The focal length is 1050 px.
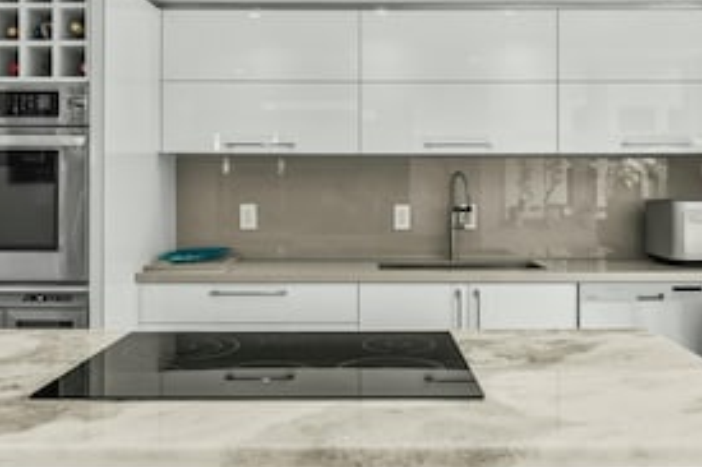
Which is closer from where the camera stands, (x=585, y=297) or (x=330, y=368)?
(x=330, y=368)

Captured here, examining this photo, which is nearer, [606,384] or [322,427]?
[322,427]

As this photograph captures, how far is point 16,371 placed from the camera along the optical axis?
1857 mm

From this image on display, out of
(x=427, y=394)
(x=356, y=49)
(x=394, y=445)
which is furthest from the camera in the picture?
(x=356, y=49)

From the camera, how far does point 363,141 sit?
15.4 feet

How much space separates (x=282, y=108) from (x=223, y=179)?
0.58m

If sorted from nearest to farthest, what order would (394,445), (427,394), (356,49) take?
(394,445)
(427,394)
(356,49)

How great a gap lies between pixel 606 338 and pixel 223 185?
3078mm

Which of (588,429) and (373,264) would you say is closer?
(588,429)

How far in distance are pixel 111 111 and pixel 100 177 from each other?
0.26m

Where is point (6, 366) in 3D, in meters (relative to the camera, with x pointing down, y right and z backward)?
(0.24, -0.63, -1.91)

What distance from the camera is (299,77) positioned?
183 inches

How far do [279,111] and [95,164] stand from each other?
1.06 metres

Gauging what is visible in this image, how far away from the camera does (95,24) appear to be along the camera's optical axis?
3822mm

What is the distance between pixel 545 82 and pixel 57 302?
90.8 inches

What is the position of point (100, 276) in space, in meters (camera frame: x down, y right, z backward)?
(0.16, -0.93, -3.88)

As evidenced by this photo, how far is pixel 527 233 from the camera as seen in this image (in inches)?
200

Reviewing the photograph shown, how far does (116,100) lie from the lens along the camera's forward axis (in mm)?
3965

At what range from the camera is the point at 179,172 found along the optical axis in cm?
506

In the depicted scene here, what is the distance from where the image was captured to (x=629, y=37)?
4685mm

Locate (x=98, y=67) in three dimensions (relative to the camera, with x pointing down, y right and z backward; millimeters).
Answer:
(-615, -936, -3835)

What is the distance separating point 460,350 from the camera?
208 cm

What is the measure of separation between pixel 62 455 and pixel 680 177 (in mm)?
4248
